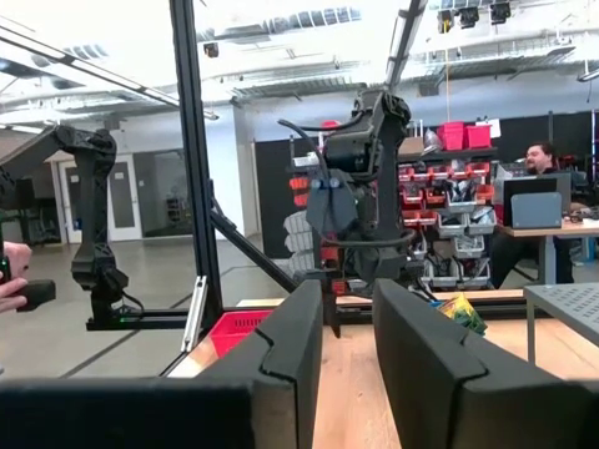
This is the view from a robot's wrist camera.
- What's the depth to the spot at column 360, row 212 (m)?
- about 0.490 m
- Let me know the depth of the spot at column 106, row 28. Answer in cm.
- about 367.6 cm
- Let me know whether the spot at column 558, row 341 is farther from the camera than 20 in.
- yes
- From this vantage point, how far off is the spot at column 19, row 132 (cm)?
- about 472.2 cm
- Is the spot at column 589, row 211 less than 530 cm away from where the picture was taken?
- yes
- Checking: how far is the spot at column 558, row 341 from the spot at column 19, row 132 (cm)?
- about 561.6 cm
